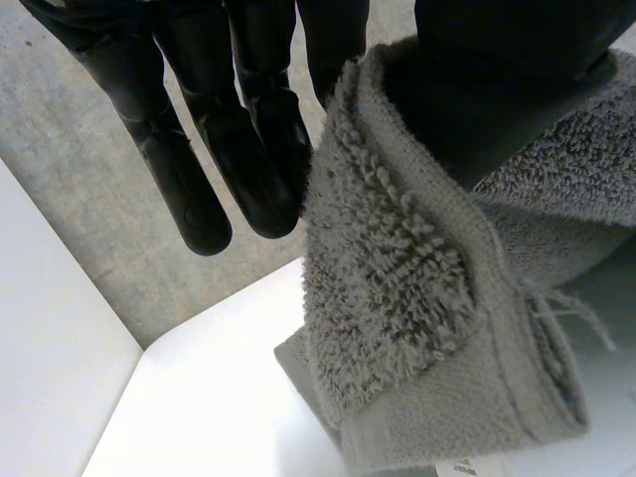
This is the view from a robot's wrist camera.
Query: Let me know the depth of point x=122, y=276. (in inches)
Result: 25.1
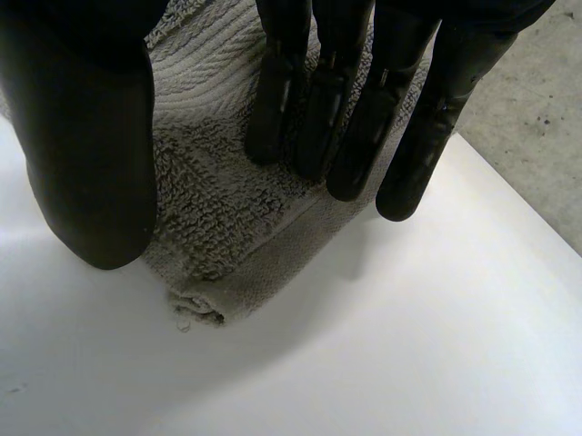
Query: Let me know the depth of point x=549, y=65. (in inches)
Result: 16.5
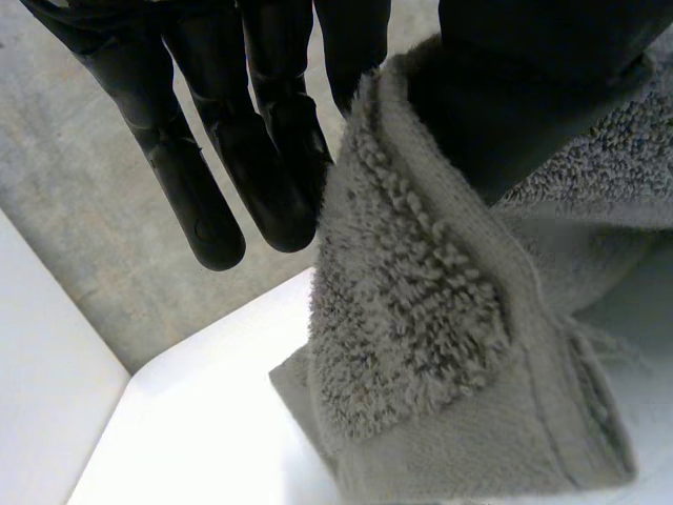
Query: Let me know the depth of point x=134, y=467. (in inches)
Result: 15.3
